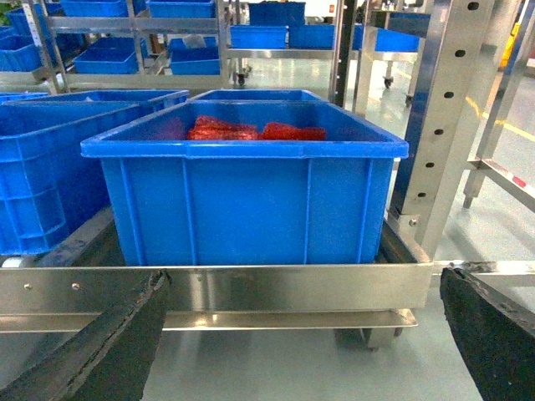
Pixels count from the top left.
Question: How far to the side of the end effector does the blue bin at <196, 202> lie? Reply in plain English.
Answer: Relative to the jaws, the side-to-side position of the blue bin at <196, 202> is 99 millimeters left.

Question: Moving forward 330 millimeters along where it's aimed, does the hand stay short of the blue bin at <196, 202>?
Answer: nope

